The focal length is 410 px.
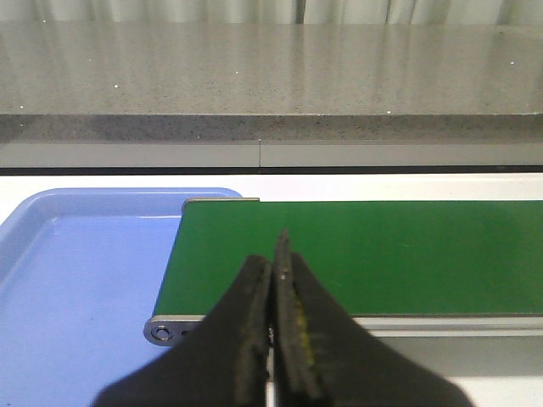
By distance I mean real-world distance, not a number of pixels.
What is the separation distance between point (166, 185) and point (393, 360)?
0.547m

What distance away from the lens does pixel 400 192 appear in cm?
58.0

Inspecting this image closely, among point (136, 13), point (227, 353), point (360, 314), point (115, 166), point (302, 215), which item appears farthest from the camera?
point (136, 13)

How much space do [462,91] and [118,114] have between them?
508mm

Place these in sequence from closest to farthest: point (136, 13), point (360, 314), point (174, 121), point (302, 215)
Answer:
1. point (360, 314)
2. point (302, 215)
3. point (174, 121)
4. point (136, 13)

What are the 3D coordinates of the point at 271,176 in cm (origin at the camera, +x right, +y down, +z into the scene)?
(0.0, -1.2, 61.6)

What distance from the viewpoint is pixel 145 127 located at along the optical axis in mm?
570

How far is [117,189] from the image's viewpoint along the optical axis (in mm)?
514

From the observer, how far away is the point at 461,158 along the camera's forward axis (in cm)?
61.9

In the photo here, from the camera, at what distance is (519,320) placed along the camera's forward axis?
0.308 m

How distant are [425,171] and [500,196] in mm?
105

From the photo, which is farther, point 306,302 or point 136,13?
point 136,13

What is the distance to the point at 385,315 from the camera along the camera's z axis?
1.009 feet

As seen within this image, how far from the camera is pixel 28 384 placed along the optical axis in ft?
1.071

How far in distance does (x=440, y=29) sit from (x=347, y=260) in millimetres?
883

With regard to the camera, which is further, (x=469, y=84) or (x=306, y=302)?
(x=469, y=84)

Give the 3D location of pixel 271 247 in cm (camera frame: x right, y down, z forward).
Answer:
(-0.1, 5.6, 37.3)

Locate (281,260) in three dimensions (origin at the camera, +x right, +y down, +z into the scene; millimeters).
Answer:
(2, 21, 113)

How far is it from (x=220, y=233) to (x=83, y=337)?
0.146 meters

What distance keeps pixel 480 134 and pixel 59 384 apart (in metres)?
0.572

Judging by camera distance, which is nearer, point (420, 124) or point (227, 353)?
point (227, 353)

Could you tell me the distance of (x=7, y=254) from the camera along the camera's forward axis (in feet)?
1.425

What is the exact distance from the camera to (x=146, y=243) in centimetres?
47.3
